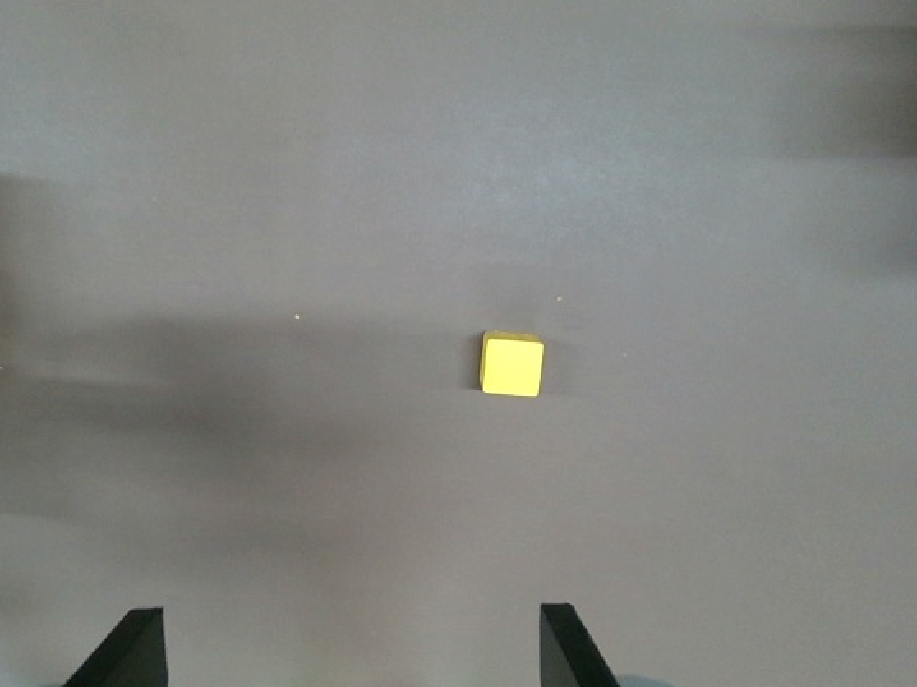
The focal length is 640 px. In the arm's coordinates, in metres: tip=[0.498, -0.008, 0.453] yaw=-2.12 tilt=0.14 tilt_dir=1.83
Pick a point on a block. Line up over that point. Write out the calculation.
Block: pixel (511, 364)
Spot straight below the gripper: (424, 345)
Offset right in the picture ≈ 0.077 m
Offset up in the picture ≈ -0.008 m
Picture right, in the arm's axes = (cos(yaw), sin(yaw)) = (cos(-2.12), sin(-2.12)) = (-0.522, -0.853)
Picture up, in the arm's axes = (-sin(yaw), cos(yaw)) = (0.853, -0.522)
Move = offset right * picture right + offset up * picture up = 0.077 * (-0.522, -0.853) + (-0.008) * (0.853, -0.522) = (-0.047, -0.062) m
Target = tip + move = (0.498, -0.008) + (-0.047, -0.062) = (0.451, -0.070) m
Length of the move = sqrt((-0.047)^2 + (-0.062)^2) = 0.078 m
Lined up already (within 0.02 m)? 0.078 >= 0.02, so no
